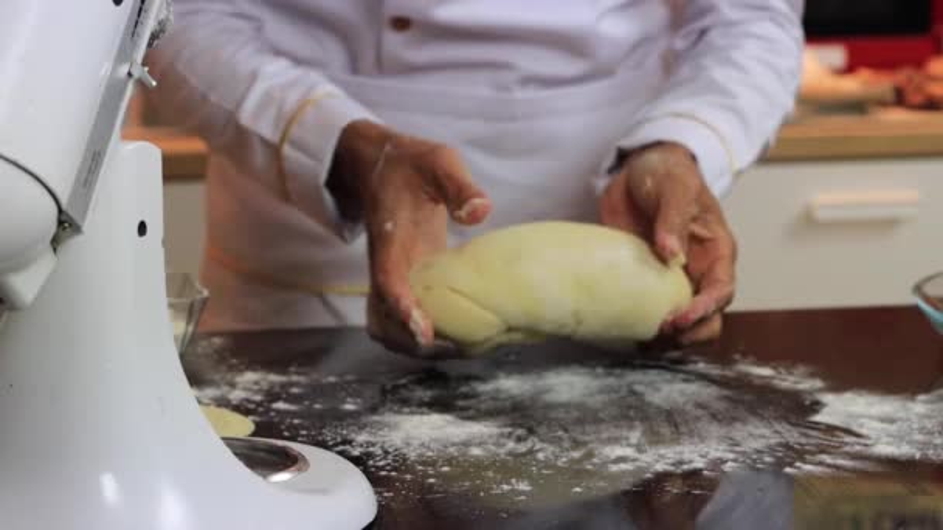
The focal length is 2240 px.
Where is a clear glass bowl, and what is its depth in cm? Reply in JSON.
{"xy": [185, 306], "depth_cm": 177.3}
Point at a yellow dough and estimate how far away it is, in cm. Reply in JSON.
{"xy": [549, 287], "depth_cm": 175.4}
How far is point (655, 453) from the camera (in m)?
1.509
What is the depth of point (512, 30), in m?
2.048
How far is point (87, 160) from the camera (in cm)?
122.0
